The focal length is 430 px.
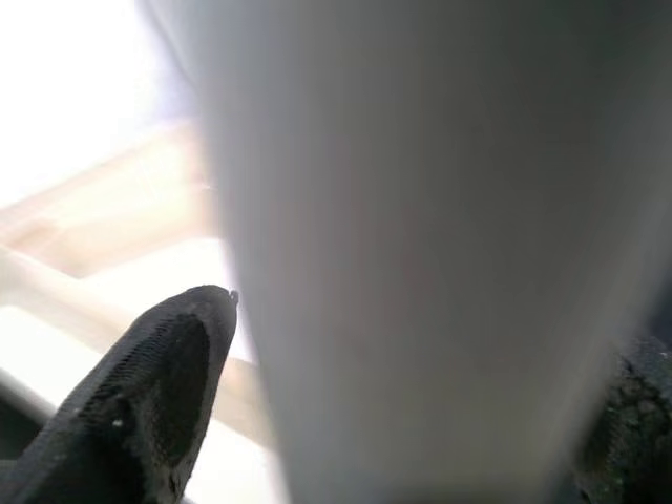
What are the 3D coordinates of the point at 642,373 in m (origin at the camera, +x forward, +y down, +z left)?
(0.068, 0.020, -0.050)

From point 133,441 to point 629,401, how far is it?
0.078 metres

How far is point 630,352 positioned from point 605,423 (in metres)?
0.013

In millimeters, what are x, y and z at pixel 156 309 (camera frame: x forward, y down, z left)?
(78, 12, 33)

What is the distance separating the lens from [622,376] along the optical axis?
0.231 feet

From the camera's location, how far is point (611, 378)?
71 mm

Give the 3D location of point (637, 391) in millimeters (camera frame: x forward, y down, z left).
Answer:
(68, 23, -49)

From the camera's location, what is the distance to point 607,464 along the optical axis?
0.236 feet

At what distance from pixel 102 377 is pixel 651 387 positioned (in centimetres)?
8.3

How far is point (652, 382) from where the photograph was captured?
0.067 meters

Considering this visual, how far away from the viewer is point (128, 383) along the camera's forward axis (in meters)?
0.062

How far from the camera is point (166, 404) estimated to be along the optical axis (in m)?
0.070

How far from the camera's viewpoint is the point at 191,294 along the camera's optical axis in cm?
8.8

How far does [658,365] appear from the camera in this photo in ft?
0.220

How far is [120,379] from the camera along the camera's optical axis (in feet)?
0.202
